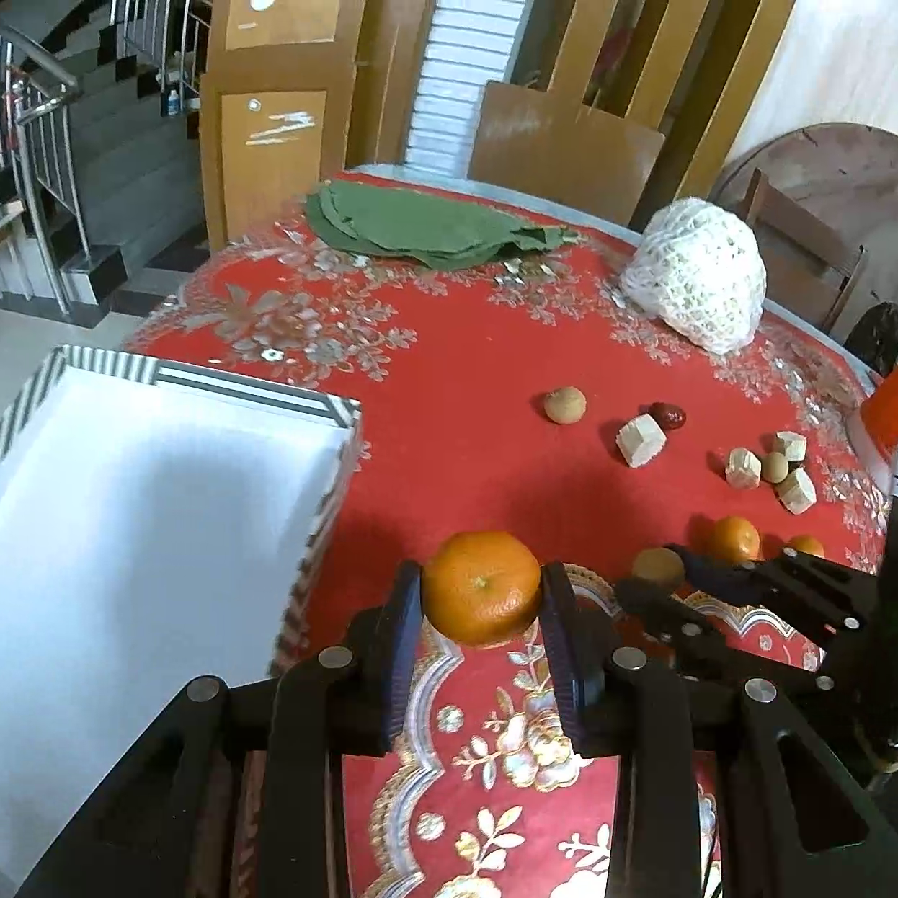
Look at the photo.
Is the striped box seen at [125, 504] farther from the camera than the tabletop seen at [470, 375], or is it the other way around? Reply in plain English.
The tabletop sits farther back.
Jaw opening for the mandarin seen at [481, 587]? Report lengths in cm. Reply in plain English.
About 3.0 cm across.
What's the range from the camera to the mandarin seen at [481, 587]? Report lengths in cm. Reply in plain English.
It's 10.6 cm away.
